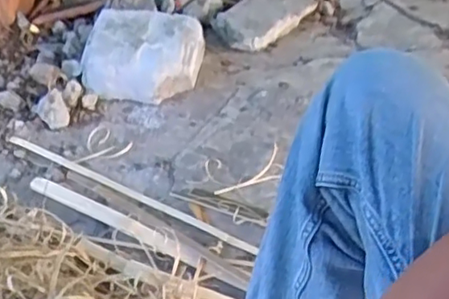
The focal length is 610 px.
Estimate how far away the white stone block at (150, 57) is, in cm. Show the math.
Opposite edges: (81, 57), (203, 57)
Actual span ≈ 26.4 cm
Span in pixels = 203 - 81 = 122 px
Distance from the camera = focal length * actual span / span in pixels = 610 * 26.4 / 122 = 132.0 cm
